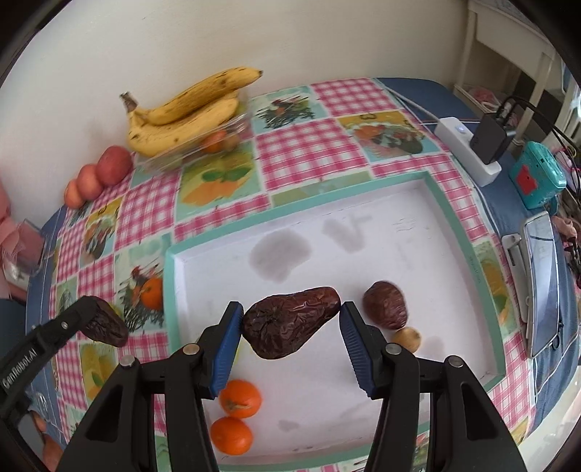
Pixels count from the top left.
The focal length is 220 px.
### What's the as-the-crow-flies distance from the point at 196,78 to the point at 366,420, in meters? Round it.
0.52 meters

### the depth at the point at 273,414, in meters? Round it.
0.16 meters

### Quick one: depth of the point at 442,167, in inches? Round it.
8 inches

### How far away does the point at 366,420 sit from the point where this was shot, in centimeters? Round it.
14 centimeters

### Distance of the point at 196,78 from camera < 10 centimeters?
No

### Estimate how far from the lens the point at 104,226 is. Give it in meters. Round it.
0.28 meters

